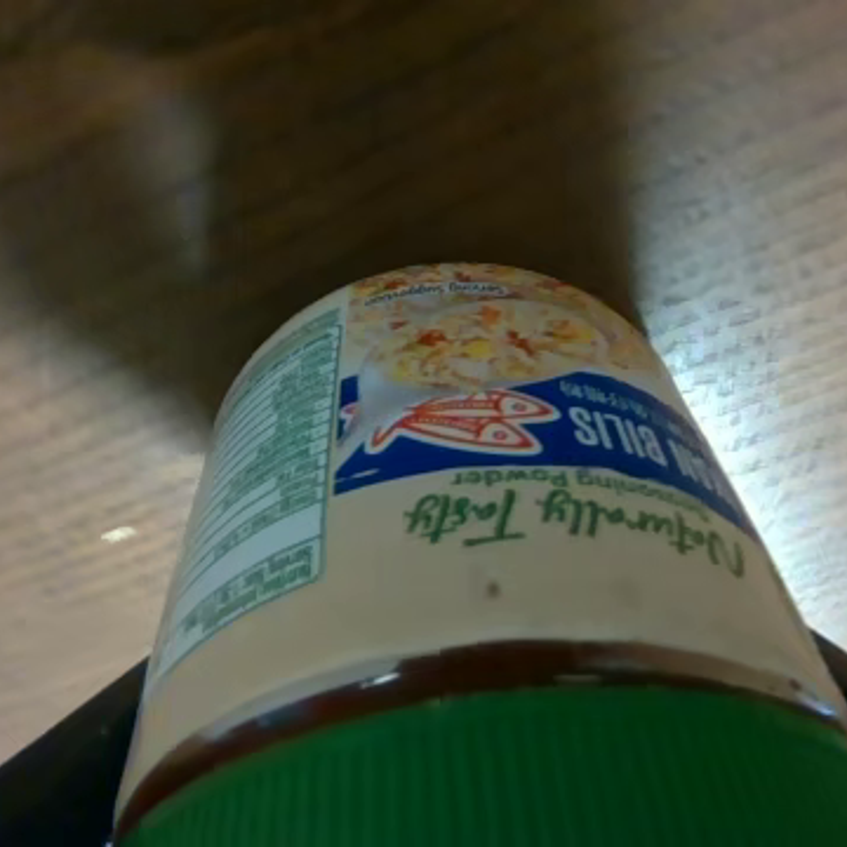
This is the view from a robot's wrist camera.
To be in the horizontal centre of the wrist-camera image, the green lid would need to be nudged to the left.
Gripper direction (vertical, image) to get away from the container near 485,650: down.
